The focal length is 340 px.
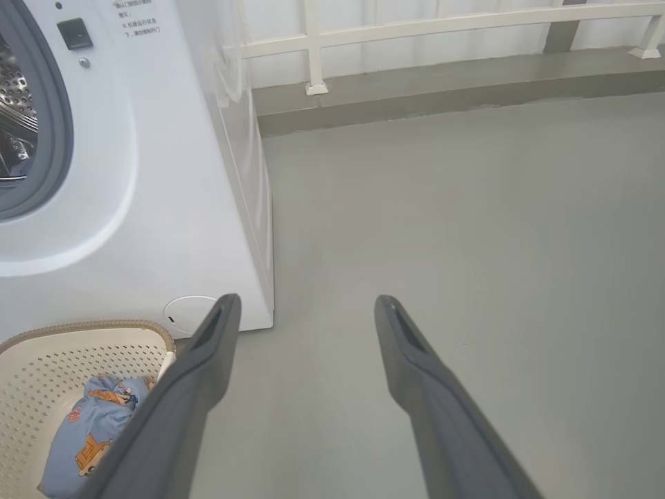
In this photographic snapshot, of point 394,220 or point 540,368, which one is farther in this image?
point 394,220

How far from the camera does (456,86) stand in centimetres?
98.2

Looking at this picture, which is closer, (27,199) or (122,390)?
(27,199)

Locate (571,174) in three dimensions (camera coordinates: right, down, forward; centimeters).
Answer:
(49.5, -15.6, 75.7)

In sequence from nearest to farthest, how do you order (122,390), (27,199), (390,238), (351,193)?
(27,199), (122,390), (390,238), (351,193)

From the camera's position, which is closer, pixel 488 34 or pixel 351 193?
pixel 351 193

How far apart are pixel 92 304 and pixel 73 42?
1.097 ft

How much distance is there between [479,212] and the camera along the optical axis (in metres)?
0.699

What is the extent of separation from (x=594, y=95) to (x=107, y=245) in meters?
1.219

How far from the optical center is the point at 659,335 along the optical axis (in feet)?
1.655

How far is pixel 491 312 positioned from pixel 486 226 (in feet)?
0.631

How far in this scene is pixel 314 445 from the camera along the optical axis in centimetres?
42.8

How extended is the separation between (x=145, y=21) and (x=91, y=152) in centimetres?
14.6

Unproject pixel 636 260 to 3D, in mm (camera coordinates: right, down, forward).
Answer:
(492, 19, 595)

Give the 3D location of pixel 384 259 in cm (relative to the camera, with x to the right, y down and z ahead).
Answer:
(9.0, 1.9, 63.1)

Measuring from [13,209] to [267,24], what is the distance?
833 millimetres

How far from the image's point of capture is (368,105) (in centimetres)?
95.7

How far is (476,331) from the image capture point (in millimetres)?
525

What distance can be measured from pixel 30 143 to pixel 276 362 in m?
0.513

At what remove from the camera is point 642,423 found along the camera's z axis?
1.411 ft

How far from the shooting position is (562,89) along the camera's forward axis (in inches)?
38.77

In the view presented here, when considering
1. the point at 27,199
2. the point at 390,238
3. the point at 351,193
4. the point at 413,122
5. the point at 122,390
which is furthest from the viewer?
the point at 413,122

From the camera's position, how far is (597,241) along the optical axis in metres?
0.628
